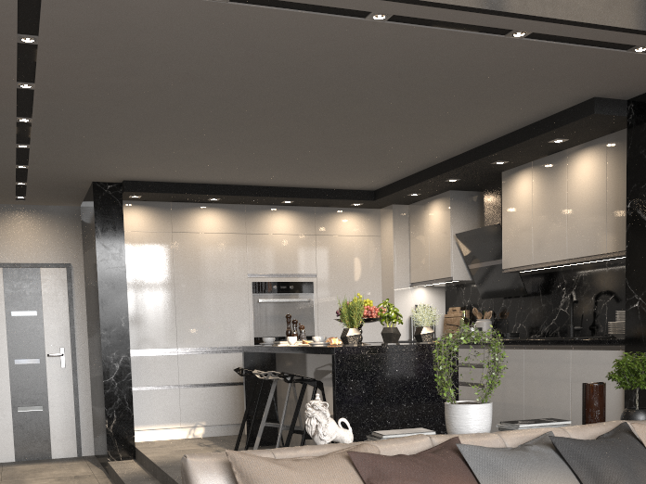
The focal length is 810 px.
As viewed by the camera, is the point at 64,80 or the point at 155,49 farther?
the point at 64,80

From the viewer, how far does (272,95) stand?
510 centimetres

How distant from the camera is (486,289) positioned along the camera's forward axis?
765 cm

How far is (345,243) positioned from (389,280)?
0.60 metres

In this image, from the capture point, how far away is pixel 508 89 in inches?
201

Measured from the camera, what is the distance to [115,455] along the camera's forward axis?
727cm

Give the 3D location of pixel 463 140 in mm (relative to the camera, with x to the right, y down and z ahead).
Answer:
(1049, -735, 6352)

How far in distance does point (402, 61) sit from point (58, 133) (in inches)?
101

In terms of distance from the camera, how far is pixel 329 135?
240 inches

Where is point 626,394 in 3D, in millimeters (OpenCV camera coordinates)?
(1964, 972, 5167)

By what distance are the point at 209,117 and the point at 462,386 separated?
3.26 m

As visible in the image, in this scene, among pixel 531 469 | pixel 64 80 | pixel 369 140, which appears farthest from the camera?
pixel 369 140

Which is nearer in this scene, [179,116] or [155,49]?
[155,49]

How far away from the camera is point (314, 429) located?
3.29m

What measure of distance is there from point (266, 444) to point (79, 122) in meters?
3.19

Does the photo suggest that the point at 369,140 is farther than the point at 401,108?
Yes

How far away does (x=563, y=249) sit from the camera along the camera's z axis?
620 centimetres

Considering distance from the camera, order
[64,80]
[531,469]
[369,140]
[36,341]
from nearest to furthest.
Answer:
[531,469] → [64,80] → [369,140] → [36,341]

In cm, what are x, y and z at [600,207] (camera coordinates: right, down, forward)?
(194, -23, 585)

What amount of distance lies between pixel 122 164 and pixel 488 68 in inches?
131

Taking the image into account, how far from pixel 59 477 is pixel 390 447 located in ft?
16.6

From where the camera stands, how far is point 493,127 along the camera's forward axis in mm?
5988

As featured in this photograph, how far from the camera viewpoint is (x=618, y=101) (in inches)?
211
